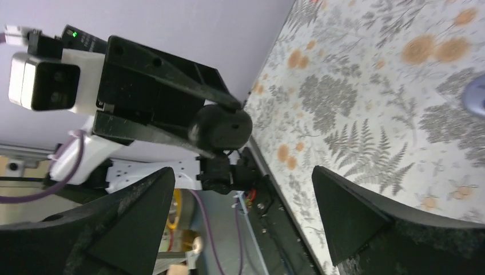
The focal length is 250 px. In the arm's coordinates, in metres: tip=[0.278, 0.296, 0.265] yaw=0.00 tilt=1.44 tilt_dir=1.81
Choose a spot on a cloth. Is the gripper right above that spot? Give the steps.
Cloth: at (356, 110)
Where the gripper would land: (455, 203)
Gap right in the picture ≈ -0.089 m
Gap up in the picture ≈ 0.162 m
Picture right, in the arm's axes = (cos(yaw), sin(yaw)) = (cos(0.00), sin(0.00)) = (1.000, 0.000)
Picture up, in the arm's axes = (-sin(yaw), cos(yaw)) = (0.000, 1.000)
Move = gap right × picture right + gap up × picture up = -0.089 × (1.000, 0.000) + 0.162 × (0.000, 1.000) = (-0.089, 0.162) m
New position = tip + move = (0.278, 0.296) + (-0.089, 0.162) = (0.189, 0.458) m
Distance to move = √((-0.089)² + 0.162²) = 0.185 m
Lined up (within 0.02 m)? 0.185 ≥ 0.02, so no
